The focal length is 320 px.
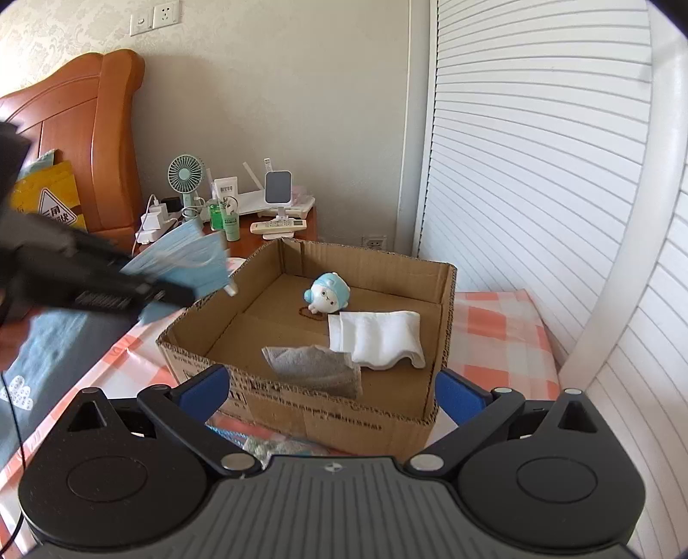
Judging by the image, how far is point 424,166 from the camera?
0.878 metres

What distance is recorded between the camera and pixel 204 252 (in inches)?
8.35

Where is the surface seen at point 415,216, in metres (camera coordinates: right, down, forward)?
(0.260, -0.251, 0.996)

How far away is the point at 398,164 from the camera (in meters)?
0.917

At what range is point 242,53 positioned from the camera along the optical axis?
688 millimetres

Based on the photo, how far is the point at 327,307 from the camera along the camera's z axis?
1.237ft

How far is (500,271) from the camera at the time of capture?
21.16 inches

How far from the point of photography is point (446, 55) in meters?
0.608

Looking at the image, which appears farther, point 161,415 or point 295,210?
point 295,210

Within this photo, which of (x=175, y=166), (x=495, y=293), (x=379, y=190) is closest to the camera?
(x=495, y=293)

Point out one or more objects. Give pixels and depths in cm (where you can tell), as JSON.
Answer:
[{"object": "crumpled grey mesh cloth", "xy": [314, 370]}, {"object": "blue-and-white plush toy", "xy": [327, 294], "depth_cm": 37.2}, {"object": "mask", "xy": [185, 257], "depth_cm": 20.6}, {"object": "orange-and-white checked tablecloth", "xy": [495, 327], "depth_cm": 38.5}, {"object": "patterned pouch", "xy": [275, 447], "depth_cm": 23.8}, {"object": "folded white cloth", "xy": [379, 340], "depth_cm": 34.1}]

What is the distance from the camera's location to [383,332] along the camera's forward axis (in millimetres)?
353

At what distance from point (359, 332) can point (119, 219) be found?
74.8 cm

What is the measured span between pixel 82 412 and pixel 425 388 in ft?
0.928

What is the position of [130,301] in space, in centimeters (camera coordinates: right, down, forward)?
(-11.0, 0.4, 14.7)

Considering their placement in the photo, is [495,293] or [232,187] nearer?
[495,293]

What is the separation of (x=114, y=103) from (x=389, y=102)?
77.8cm

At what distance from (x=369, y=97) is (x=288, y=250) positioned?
63.2cm
